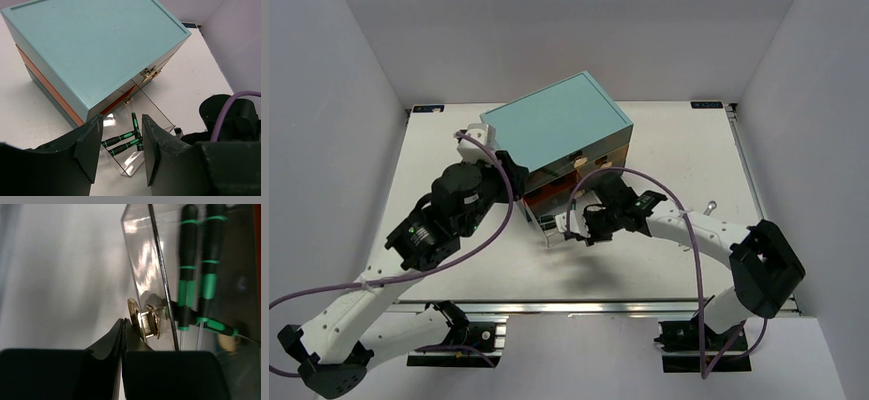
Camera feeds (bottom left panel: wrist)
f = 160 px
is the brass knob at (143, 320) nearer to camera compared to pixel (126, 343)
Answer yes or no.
No
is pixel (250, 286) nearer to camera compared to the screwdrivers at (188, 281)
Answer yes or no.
No
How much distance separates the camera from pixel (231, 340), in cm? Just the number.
21.8
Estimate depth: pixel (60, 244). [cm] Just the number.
19.4
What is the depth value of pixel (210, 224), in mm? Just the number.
123
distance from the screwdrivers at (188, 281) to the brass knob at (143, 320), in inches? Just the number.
1.8
